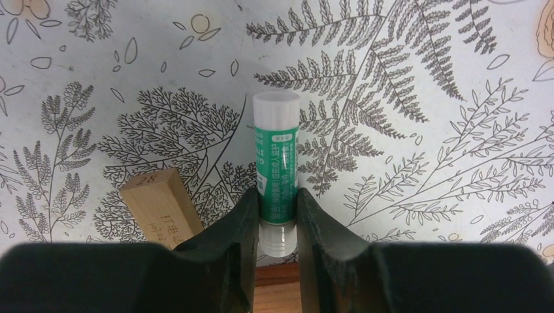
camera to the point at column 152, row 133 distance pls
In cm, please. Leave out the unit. 13.5
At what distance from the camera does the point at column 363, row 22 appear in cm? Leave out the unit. 11.6
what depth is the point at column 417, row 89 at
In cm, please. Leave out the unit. 12.9
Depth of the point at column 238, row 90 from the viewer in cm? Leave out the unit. 12.7
